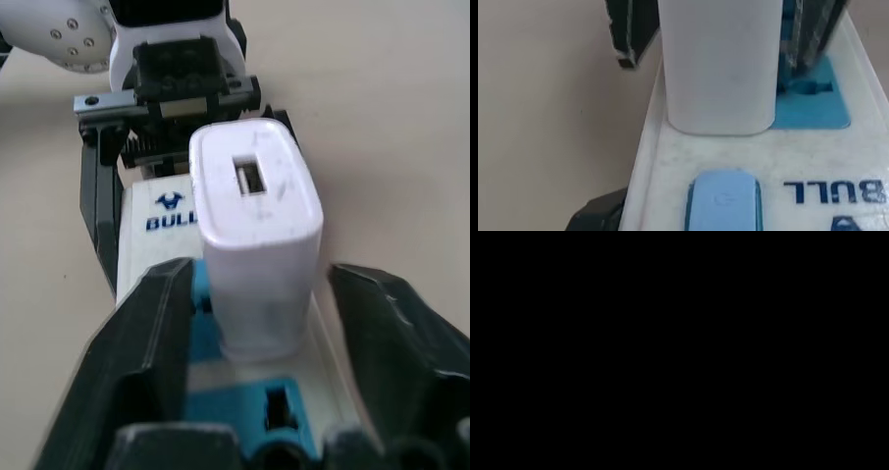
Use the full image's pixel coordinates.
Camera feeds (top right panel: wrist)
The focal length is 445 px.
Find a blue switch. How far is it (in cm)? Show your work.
Pixel: (723, 218)
Edge pixels: (685, 217), (762, 217)
Size in pixels = 762 - 685 = 77 px
Real size ≈ 1.3 cm
Depth = focal length * real size / size in pixels = 445 * 1.3 / 77 = 7.5 cm
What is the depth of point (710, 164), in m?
0.085
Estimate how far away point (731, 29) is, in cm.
8.0
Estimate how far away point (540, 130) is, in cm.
14.8
